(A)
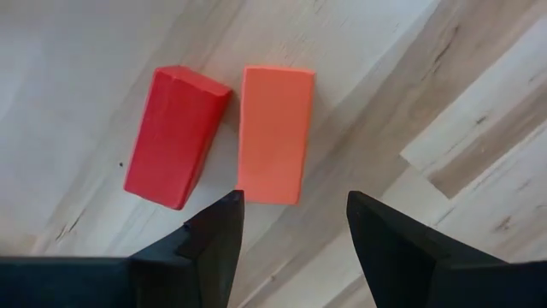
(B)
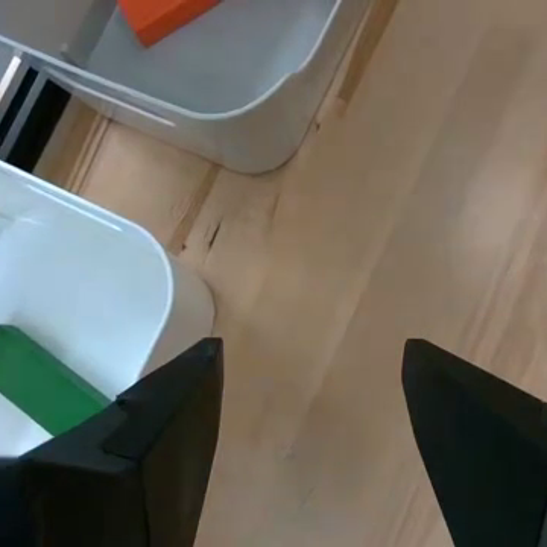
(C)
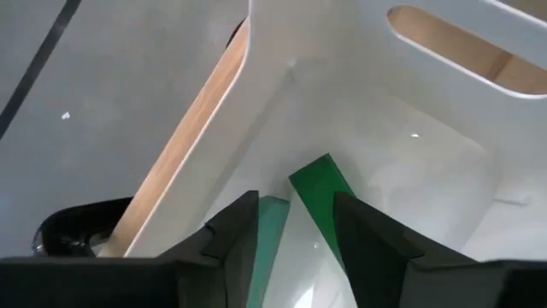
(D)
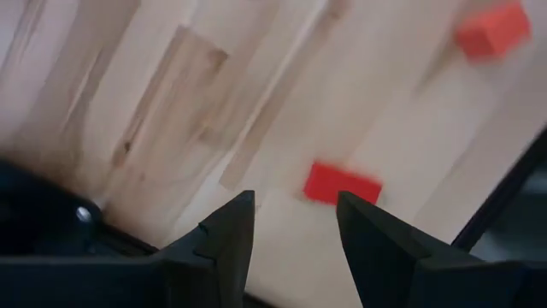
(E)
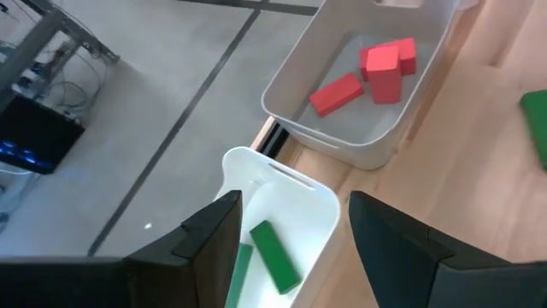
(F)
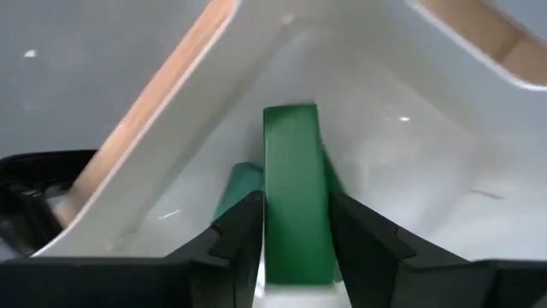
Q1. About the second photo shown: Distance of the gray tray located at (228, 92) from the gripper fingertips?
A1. approximately 17.7 cm

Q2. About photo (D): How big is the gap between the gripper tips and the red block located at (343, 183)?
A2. approximately 14.2 cm

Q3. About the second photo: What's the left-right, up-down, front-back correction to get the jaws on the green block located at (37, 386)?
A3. 12.1 cm to the left, 6.9 cm down and 9.8 cm forward

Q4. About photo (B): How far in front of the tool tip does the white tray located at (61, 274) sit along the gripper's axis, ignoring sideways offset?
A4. approximately 13.3 cm

